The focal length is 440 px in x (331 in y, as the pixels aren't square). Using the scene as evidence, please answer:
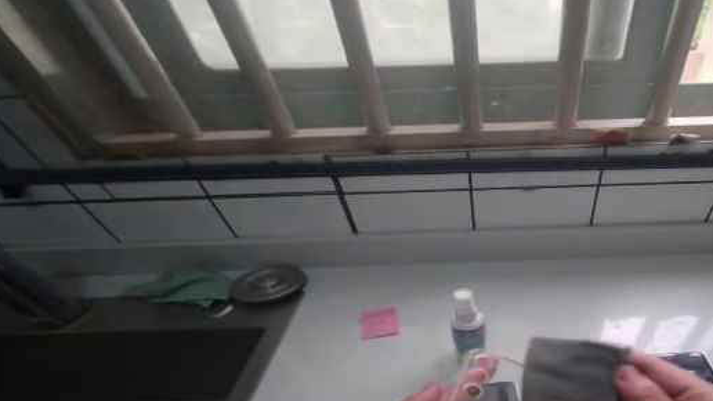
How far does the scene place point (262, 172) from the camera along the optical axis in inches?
21.69

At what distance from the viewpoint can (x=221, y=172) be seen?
56.2cm

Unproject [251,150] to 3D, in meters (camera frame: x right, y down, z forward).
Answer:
(-0.102, -0.066, 0.542)

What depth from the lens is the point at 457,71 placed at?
44.3 centimetres

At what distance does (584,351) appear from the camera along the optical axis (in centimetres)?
24.0

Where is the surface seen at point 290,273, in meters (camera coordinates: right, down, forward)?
(-0.077, 0.124, 0.592)

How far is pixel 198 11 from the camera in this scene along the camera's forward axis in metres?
6.873

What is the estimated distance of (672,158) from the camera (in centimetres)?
42.7

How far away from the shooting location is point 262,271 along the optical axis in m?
0.599

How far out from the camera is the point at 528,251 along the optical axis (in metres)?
0.535

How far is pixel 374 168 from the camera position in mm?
520
